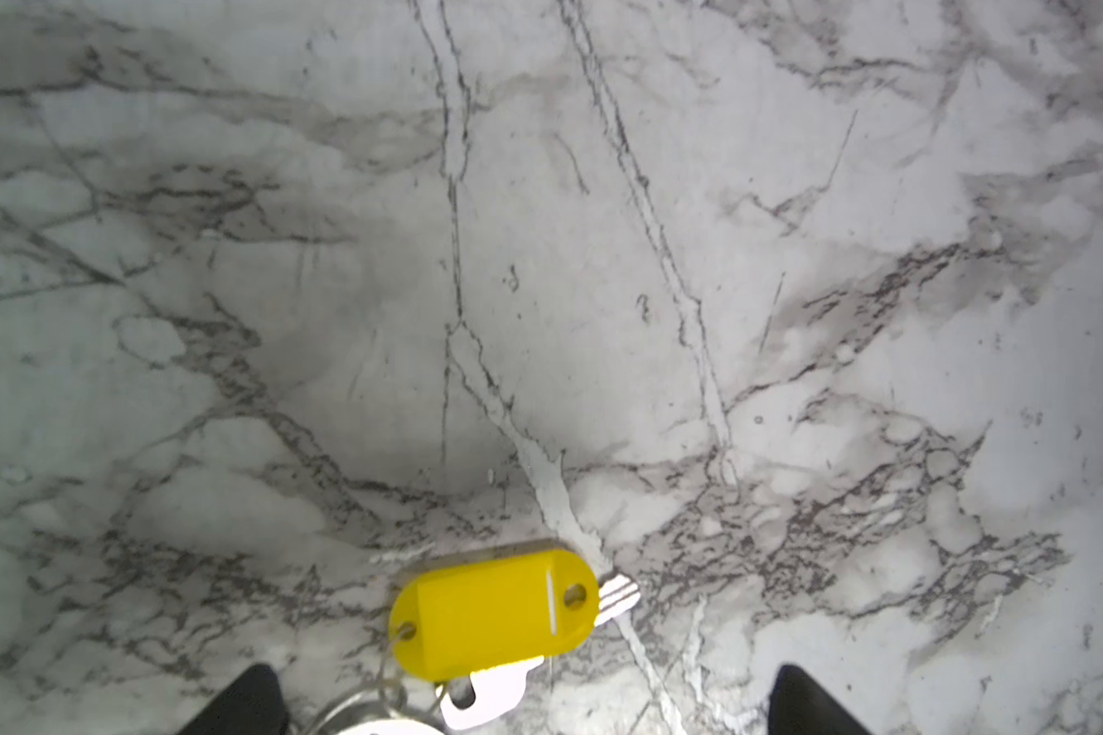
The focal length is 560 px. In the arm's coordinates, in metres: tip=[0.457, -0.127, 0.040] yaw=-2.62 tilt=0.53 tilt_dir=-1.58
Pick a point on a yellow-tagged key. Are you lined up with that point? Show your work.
Yellow-tagged key: at (493, 615)
Where the gripper would land: (475, 626)
Gap right in the picture ≈ 0.004 m
Gap up in the picture ≈ 0.001 m
Picture right, in the arm's axes = (cos(yaw), sin(yaw)) = (cos(-2.62), sin(-2.62)) = (-0.867, -0.498)
Picture up, in the arm's axes = (-sin(yaw), cos(yaw)) = (0.498, -0.867)
Move = gap right · picture right + gap up · picture up = 0.004 · (-0.867, -0.498) + 0.001 · (0.498, -0.867) = (-0.003, -0.003) m
Target = tip + move = (0.457, -0.127) + (-0.003, -0.003) = (0.454, -0.130) m
Distance to move = √((-0.003)² + (-0.003)²) = 0.004 m
Lined up (within 0.02 m)? 0.004 < 0.02, so yes
